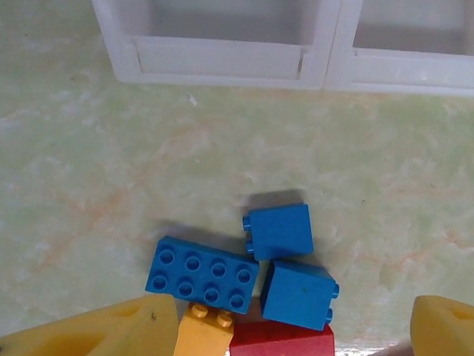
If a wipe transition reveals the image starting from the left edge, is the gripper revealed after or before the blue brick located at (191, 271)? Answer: after
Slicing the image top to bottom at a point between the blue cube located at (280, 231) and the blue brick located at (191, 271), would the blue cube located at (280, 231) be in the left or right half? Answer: right
